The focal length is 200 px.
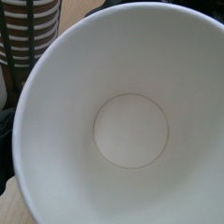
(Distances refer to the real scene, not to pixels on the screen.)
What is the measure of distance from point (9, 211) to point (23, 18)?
18.6 centimetres

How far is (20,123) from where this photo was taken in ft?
0.210

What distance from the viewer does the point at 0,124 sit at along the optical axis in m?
0.068

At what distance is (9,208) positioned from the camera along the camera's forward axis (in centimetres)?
18.2

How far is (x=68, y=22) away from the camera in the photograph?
1.141 feet

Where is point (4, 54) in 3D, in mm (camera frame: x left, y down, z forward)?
(129, -68, 235)

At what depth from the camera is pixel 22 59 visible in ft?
0.791

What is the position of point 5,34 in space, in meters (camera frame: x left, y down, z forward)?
(0.093, -0.068, 0.171)

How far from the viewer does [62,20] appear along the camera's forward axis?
0.347m

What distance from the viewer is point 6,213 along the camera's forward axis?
179 millimetres

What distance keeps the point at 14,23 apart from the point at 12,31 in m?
0.011

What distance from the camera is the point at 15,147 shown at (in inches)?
2.45

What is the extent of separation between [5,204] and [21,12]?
0.600ft
